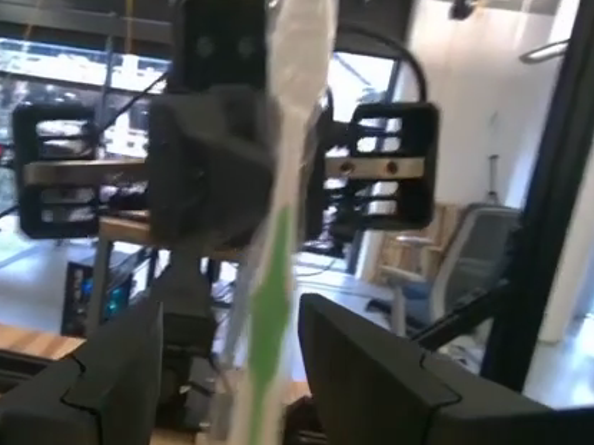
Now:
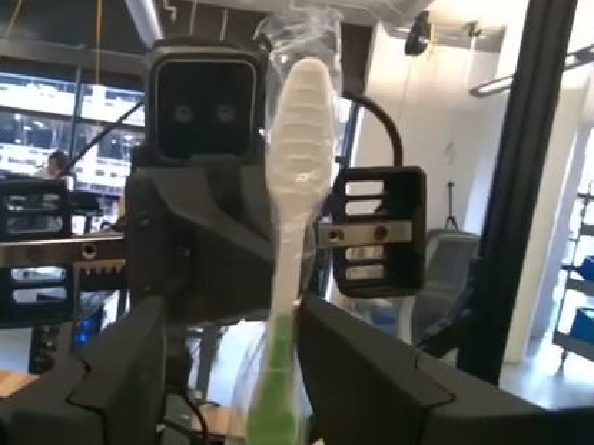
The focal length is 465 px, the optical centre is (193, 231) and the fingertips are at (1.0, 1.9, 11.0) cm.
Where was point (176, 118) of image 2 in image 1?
[199, 49]
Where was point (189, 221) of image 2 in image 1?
[203, 143]
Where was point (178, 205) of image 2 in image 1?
[193, 128]
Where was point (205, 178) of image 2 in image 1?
[221, 105]
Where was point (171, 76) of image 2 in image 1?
[194, 9]
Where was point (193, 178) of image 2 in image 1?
[210, 103]
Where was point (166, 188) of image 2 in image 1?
[184, 112]
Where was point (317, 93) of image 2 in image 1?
[315, 0]
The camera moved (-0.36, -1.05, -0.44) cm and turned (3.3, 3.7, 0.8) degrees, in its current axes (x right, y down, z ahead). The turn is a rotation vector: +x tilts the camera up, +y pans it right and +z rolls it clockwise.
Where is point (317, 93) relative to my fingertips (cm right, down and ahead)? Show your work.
In image 1: (315, 0)
Lens distortion: small
With the camera's turn undone = (315, 0) rotated by (-3.3, -3.7, -0.8) degrees = (278, 34)
Disparity in y = 34 - 93 = -59 px
Pixels from centre = 34 - 231 = -197 px
Depth = (focal length · move down - pixels from centre · move ahead) / disparity = (465 · (-1.05) - (-197) · (-0.44)) / (-59) = (-488.25 - 86.68) / (-59) = -574.93 / (-59) = 9.7 cm
Right of the camera = (x - centre x) · depth / focal length = (317 - 193) · 9.7 / 465 = 2.6 cm
Down from the camera = (y - centre y) · depth / focal length = (93 - 231) · 9.7 / 465 = -2.9 cm
Offset = (right, down, depth) - fingertips = (2.6, -2.9, 9.7) - (1.0, 1.9, 11.0) = (1.6, -4.8, -1.3) cm
If I closed now, would that point be between the fingertips? no
